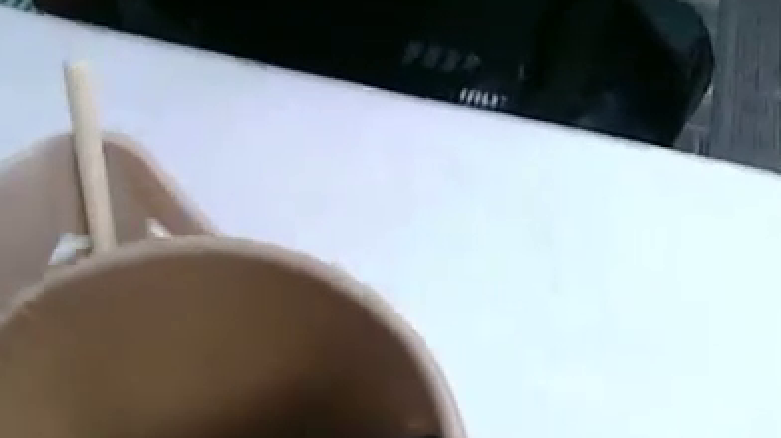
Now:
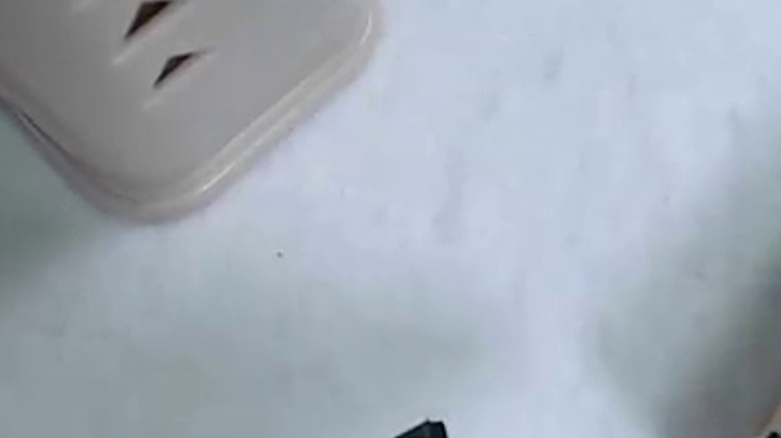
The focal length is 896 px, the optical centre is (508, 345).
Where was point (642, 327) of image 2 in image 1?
out of view
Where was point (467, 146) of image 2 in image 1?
out of view
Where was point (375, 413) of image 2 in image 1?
out of view
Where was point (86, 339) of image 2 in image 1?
out of view
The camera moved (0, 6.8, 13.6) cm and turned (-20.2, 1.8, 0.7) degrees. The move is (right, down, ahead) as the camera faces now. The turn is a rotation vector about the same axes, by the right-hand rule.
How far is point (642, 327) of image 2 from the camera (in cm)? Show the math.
Same point in image 1: out of view, so can't triangulate
Estimated depth ≈ 18.2 cm
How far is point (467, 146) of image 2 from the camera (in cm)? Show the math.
Same point in image 1: out of view, so can't triangulate
Estimated depth ≈ 18.3 cm
